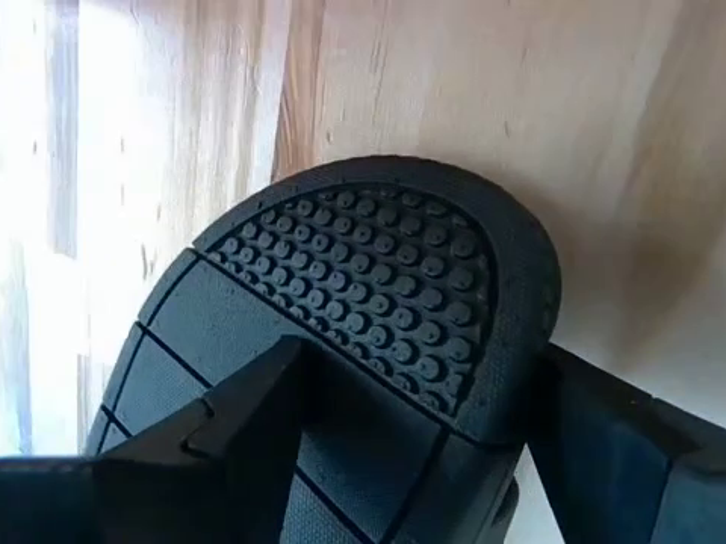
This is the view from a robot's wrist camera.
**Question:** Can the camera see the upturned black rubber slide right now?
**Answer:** yep

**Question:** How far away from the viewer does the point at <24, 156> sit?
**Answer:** The z-distance from the camera to the point at <24, 156> is 193 millimetres.

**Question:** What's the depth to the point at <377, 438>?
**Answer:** The scene depth at the point at <377, 438> is 89 millimetres.

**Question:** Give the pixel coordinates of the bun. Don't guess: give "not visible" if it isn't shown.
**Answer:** not visible

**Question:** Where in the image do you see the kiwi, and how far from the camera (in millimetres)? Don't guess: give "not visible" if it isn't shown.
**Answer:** not visible

